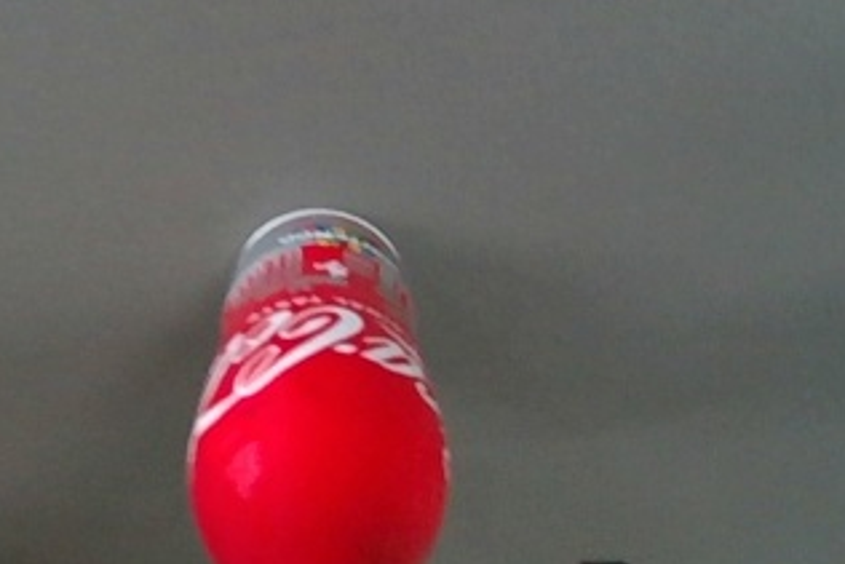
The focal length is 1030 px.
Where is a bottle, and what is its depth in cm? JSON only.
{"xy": [316, 522], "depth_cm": 16.0}
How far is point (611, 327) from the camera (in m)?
0.313
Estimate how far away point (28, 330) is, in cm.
30.9
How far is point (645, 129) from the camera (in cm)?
29.7
